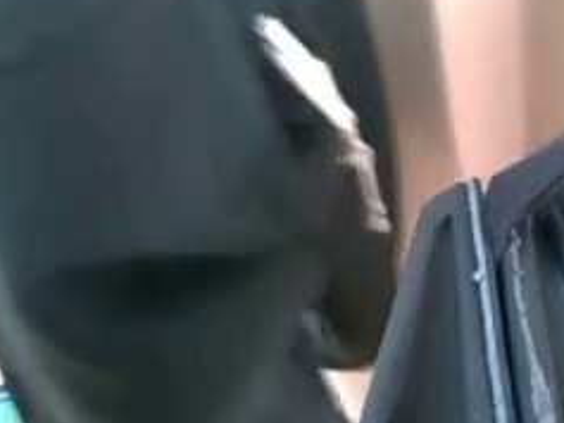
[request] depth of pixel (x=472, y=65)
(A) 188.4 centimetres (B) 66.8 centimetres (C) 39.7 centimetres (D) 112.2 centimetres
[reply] (B)
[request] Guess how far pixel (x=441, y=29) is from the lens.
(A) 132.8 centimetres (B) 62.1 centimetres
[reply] (B)
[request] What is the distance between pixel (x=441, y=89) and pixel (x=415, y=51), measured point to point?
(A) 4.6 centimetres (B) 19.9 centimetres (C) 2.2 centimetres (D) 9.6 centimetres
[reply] (A)
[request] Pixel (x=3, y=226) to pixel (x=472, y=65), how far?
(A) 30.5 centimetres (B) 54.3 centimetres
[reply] (B)
